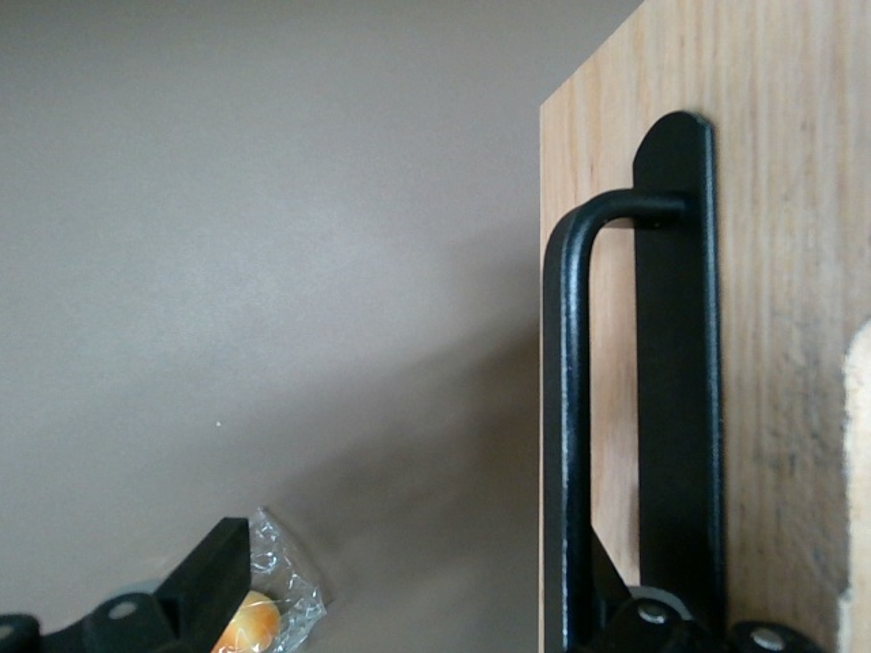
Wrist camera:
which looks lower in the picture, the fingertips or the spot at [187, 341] The fingertips are lower in the picture.
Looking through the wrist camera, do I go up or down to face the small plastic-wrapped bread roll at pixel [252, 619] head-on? Down, toward the small plastic-wrapped bread roll at pixel [252, 619].
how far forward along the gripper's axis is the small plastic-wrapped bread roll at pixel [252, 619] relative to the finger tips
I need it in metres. About 0.139 m along the axis.
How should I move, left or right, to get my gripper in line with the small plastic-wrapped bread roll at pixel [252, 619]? left
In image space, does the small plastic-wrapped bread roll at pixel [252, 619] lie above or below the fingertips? The small plastic-wrapped bread roll at pixel [252, 619] appears below the fingertips in the picture.
